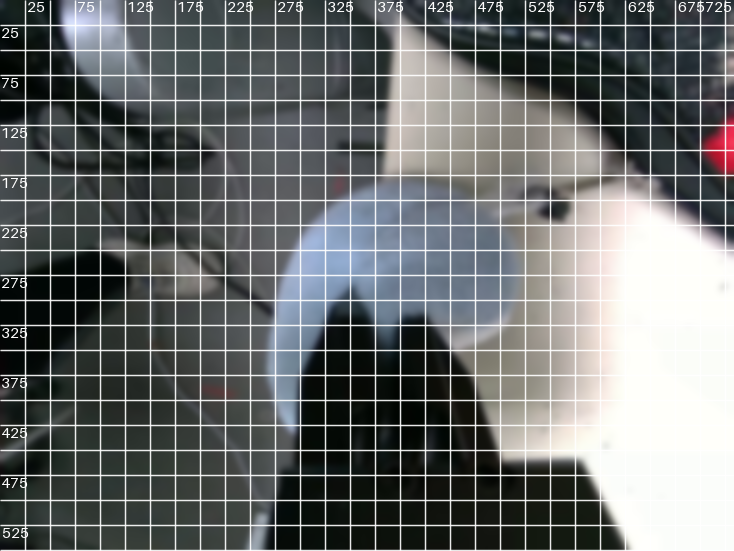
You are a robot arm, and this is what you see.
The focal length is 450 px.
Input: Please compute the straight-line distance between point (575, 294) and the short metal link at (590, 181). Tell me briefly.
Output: Straight line: 54 millimeters.
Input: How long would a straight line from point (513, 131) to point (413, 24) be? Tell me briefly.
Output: Somewhere around 62 millimeters.
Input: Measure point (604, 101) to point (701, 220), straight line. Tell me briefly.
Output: Roughly 68 millimeters.
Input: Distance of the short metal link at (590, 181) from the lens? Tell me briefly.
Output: The depth is 198 millimeters.
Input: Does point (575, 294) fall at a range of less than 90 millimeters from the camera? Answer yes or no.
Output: No
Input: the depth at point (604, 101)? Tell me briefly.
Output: I'd estimate 180 millimeters.
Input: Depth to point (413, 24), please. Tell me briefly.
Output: 189 millimeters from the camera.
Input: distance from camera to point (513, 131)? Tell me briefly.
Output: 199 millimeters.
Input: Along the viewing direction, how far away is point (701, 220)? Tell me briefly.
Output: Somewhere near 192 millimeters.
